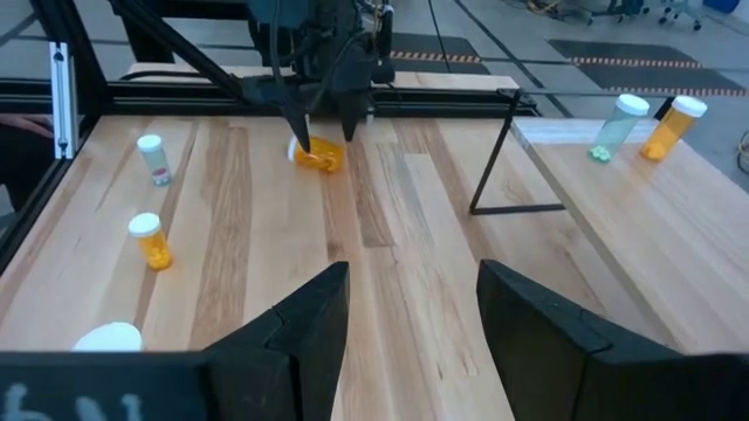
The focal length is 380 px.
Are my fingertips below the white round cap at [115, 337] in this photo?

no

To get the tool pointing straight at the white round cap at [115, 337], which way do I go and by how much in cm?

20.6 centimetres left, 12.8 centimetres down

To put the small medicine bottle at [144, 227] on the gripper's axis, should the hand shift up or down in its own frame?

down

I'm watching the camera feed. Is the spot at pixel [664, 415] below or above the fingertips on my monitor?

below

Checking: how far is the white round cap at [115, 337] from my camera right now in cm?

~27.7 centimetres

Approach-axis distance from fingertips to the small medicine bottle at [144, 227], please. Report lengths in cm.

~23.4 centimetres

